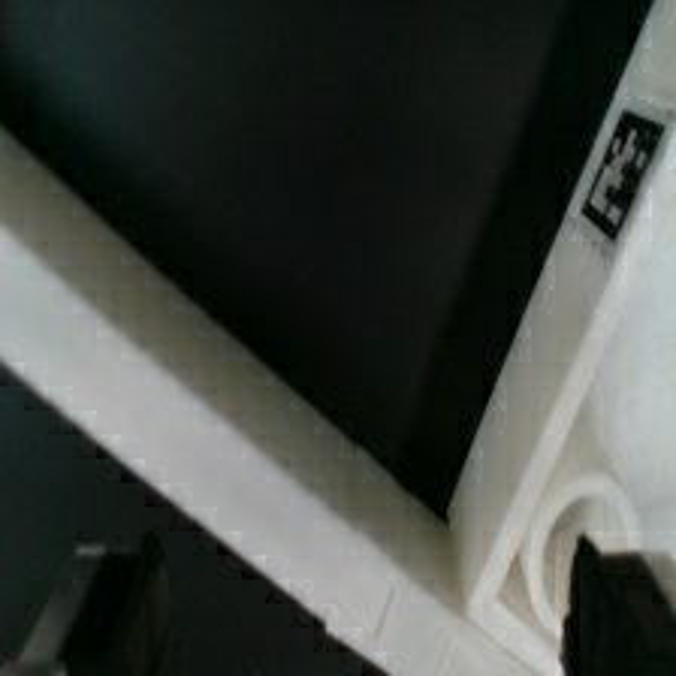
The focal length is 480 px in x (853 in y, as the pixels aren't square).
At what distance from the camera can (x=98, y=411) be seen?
132mm

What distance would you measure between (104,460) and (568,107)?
16.7 cm

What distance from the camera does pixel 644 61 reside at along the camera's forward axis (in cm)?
13.4

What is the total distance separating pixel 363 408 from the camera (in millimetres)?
163

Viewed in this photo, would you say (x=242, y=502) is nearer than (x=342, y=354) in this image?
Yes

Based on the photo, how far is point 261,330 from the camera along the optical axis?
0.520 ft

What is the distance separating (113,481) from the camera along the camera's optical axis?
0.563 feet

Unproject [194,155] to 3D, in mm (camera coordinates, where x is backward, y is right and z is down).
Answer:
(-148, -46, -31)

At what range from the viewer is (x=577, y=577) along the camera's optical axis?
0.273ft

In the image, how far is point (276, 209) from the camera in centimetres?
15.1

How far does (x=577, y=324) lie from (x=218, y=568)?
130 mm

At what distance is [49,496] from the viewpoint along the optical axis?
17.3 centimetres

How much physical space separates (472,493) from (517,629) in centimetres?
2.6

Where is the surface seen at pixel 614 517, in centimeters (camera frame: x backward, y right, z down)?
(-14.3, 8.1, 3.1)

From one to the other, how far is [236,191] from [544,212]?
0.315 feet

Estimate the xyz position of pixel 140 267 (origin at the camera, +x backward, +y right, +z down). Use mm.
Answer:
(-152, -65, -12)

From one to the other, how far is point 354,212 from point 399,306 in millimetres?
23

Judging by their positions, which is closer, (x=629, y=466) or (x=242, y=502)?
(x=242, y=502)

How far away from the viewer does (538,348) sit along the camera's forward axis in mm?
144

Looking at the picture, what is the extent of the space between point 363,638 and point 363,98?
0.09 m

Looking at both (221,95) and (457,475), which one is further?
(457,475)
